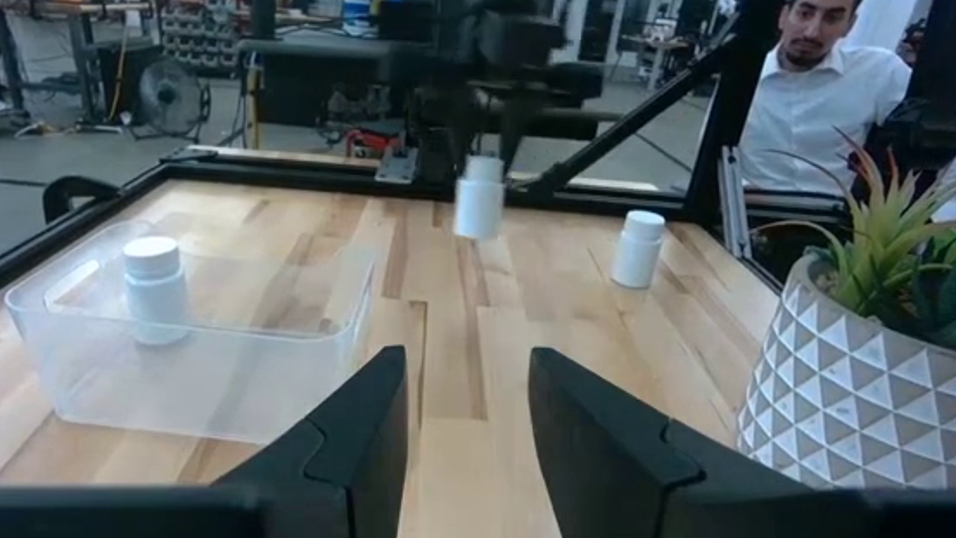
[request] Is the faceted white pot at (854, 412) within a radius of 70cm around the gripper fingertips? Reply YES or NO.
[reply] YES
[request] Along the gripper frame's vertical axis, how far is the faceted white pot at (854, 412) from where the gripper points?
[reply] down: 10.5cm
